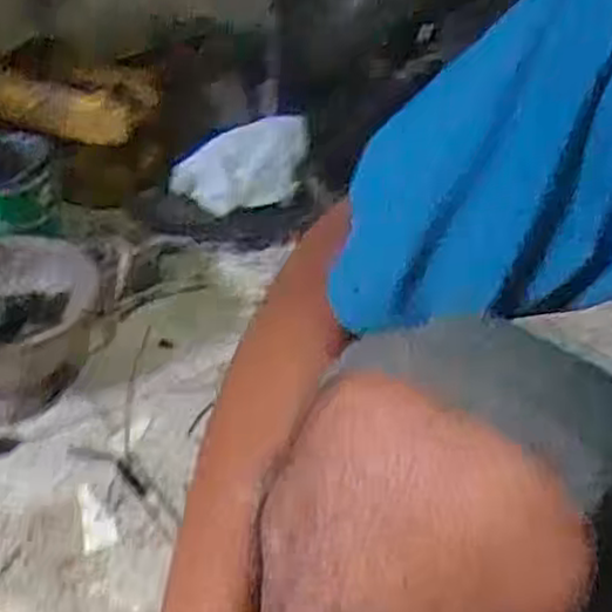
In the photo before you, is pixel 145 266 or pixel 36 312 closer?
pixel 36 312

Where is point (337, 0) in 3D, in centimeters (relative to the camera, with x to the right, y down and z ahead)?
(4.7, -47.7, 132.0)

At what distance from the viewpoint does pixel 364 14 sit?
1.394 metres

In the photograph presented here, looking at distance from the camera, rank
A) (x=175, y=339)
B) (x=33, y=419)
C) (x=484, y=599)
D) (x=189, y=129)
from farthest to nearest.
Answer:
1. (x=189, y=129)
2. (x=175, y=339)
3. (x=33, y=419)
4. (x=484, y=599)

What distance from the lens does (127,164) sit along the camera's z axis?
1.428 m

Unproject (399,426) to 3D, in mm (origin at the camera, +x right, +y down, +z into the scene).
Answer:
(26, 35, 251)

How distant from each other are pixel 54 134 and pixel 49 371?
480mm

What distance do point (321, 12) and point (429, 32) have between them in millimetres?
274

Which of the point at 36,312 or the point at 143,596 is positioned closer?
the point at 143,596

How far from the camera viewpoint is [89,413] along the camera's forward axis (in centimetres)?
100.9

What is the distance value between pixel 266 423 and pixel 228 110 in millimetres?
1182

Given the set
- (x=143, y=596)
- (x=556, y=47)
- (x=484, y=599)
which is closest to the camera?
(x=484, y=599)

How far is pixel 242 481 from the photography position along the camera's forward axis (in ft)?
1.191

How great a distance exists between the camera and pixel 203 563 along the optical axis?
13.63 inches

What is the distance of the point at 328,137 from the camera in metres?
1.308

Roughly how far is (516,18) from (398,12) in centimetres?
117.4

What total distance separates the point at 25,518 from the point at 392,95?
927 millimetres

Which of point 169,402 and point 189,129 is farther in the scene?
point 189,129

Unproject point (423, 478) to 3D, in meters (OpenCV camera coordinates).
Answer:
(0.033, 0.048, 0.246)

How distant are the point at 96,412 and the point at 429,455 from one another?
32.46 inches

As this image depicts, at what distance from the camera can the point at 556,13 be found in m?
0.308

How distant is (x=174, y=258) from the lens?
4.149ft

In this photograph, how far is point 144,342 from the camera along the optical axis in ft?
3.670
